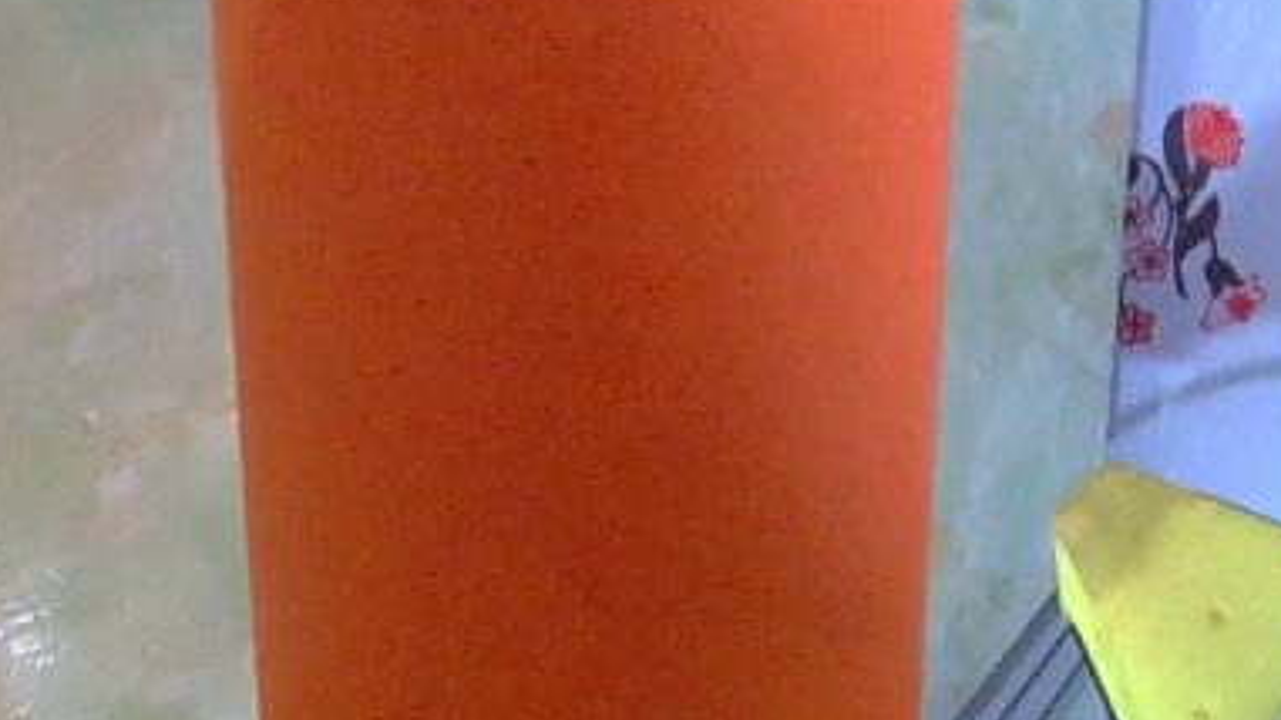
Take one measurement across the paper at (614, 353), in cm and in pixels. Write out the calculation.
Physical size ≈ 3.2 cm
Opposite edges: (240, 353), (939, 353)
Apparent size = 939 − 240 = 699 px
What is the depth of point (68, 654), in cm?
17.2
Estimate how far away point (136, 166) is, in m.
0.17
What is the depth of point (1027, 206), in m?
0.46
